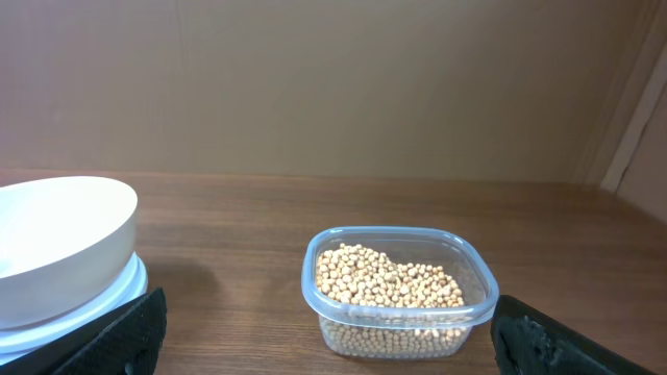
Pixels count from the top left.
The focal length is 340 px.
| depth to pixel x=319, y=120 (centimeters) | 59.4 |
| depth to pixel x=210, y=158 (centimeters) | 62.2 |
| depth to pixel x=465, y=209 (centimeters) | 54.3 |
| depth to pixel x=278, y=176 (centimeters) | 62.8 |
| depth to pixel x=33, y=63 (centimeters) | 54.5 |
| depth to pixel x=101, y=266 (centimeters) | 27.1 |
